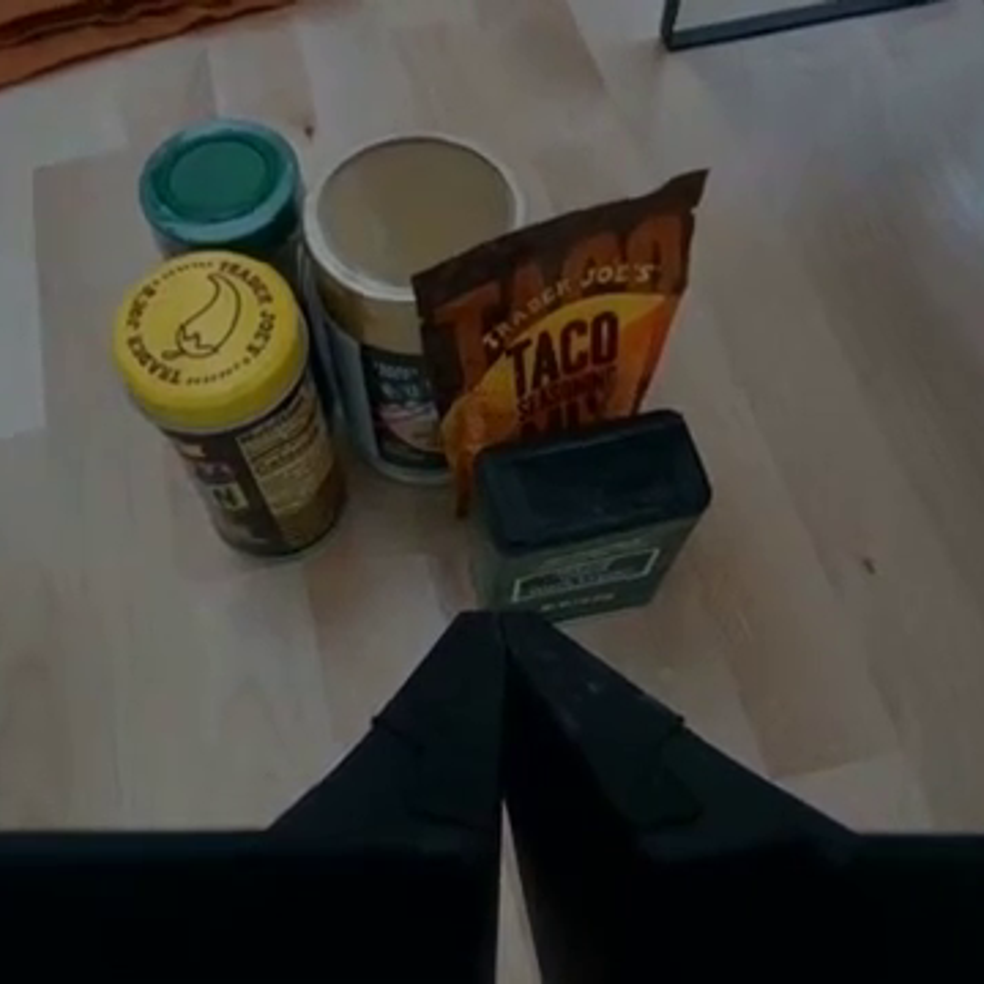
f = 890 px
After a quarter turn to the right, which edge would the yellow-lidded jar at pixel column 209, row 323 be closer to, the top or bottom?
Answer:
Top.
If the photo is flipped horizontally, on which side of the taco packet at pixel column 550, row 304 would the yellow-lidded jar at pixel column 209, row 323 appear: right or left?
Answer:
Right.
